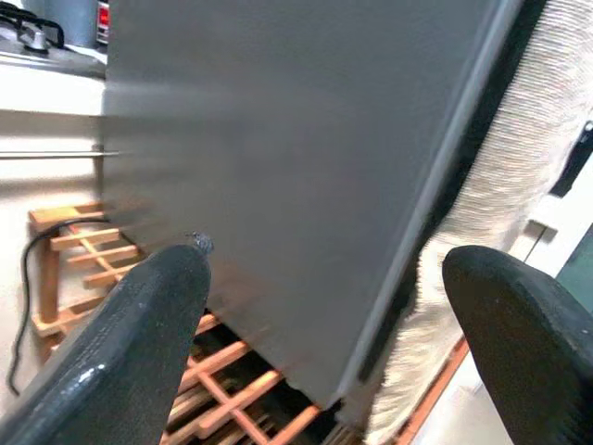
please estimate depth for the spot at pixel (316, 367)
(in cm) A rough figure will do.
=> 29 centimetres
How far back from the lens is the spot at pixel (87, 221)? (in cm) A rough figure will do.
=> 46 centimetres
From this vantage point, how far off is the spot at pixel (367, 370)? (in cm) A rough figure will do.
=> 27 centimetres
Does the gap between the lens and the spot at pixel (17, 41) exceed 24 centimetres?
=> Yes
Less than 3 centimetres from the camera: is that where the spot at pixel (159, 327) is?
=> No
